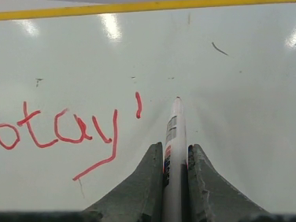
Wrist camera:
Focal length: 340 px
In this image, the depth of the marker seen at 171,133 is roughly 0.172 meters.
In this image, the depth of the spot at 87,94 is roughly 0.249 meters.
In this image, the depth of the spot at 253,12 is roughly 0.208 meters.
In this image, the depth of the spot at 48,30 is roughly 0.241 meters.
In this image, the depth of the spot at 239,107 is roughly 0.228 meters.
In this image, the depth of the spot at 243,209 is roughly 0.076 meters.
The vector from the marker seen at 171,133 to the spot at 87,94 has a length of 0.097 meters.
